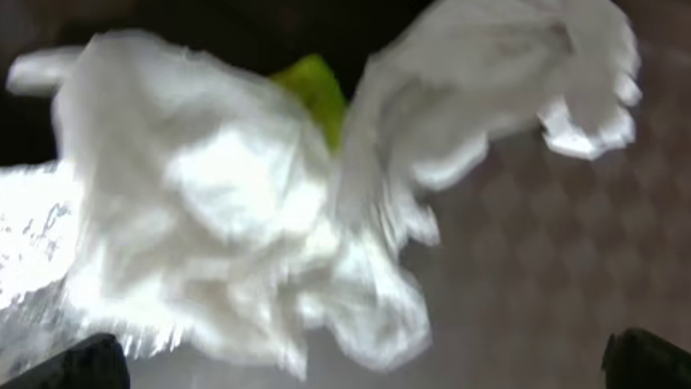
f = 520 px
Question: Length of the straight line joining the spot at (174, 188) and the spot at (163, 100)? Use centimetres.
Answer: 2.1

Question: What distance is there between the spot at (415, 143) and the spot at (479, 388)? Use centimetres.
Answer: 11.2

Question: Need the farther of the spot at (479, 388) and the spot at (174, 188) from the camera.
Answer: spot at (479, 388)

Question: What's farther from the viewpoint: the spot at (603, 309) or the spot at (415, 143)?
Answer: spot at (603, 309)

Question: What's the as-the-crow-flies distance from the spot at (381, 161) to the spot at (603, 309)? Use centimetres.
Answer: 12.0

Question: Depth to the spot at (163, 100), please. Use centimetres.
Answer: 12.2

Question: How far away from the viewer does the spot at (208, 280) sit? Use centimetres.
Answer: 13.2

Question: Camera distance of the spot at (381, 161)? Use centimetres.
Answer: 13.1

